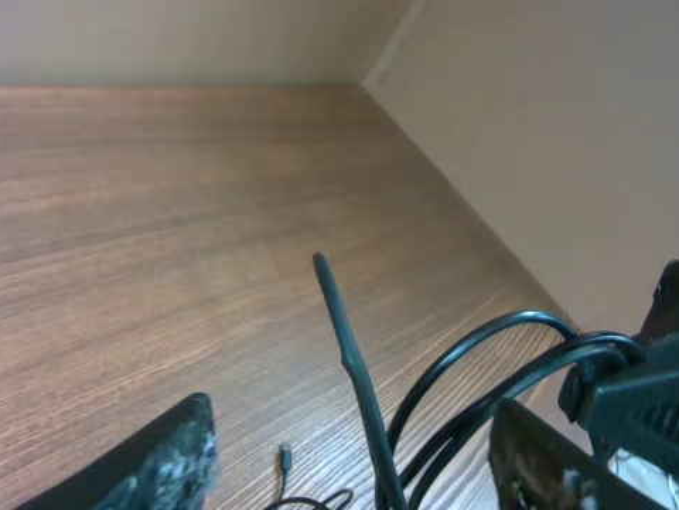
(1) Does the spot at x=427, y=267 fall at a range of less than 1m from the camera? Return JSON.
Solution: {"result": true}
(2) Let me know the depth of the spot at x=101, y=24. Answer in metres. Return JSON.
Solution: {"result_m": 0.555}
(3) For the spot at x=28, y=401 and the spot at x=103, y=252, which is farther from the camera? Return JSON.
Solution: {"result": "spot at x=103, y=252"}
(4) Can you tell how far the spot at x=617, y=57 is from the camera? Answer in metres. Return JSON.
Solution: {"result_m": 0.675}
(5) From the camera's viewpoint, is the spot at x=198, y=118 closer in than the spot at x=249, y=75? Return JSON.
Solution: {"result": true}
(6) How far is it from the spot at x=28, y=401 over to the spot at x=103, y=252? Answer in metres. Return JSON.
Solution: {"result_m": 0.155}
